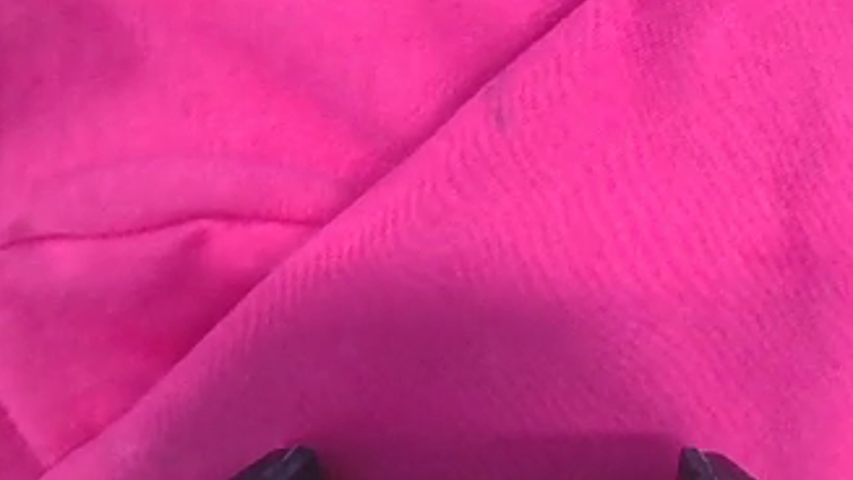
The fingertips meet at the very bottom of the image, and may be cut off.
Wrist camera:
Input: Given the gripper's current pointing direction, how far ahead of the fingertips is the pink cloth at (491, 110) (centimetres)?
Output: Around 3.6 centimetres.
